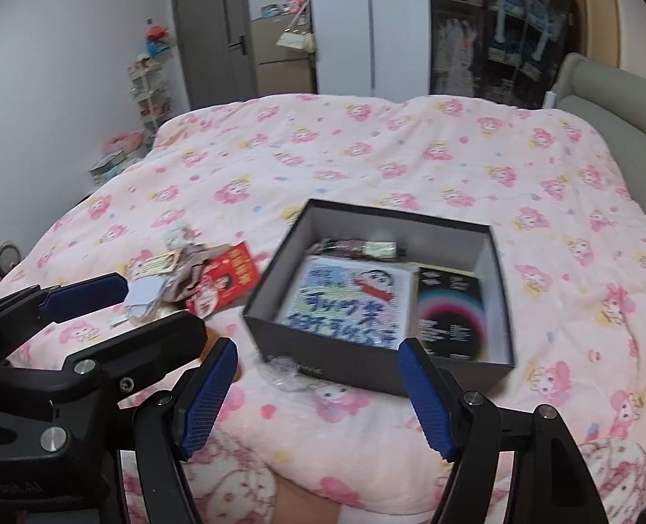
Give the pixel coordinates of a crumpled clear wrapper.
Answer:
(281, 372)

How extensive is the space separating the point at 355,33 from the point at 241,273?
6.066 feet

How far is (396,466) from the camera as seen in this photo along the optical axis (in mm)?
232

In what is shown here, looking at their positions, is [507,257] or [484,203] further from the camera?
[484,203]

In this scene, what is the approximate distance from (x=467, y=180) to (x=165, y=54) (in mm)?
2935

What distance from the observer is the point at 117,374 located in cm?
6.1

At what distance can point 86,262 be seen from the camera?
46.1 centimetres

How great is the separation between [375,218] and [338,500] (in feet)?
1.28

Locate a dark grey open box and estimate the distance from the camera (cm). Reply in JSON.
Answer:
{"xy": [366, 368], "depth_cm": 28.2}

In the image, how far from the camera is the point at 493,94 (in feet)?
4.70

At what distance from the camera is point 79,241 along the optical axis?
517mm

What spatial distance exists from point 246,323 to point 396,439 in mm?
213

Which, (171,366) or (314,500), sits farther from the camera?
(314,500)

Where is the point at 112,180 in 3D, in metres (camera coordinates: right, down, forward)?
(-0.627, -0.248, 0.640)

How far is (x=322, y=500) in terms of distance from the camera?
22.3cm

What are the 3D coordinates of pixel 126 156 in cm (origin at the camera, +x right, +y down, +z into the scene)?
(-152.8, -83.2, 168.3)

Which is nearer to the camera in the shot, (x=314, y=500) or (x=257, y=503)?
(x=257, y=503)

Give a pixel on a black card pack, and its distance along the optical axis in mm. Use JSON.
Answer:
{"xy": [450, 315], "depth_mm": 343}

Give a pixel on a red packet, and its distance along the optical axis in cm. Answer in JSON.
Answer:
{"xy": [229, 283], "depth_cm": 40.7}

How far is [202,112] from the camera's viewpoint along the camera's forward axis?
1031 mm

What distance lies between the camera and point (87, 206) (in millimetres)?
584
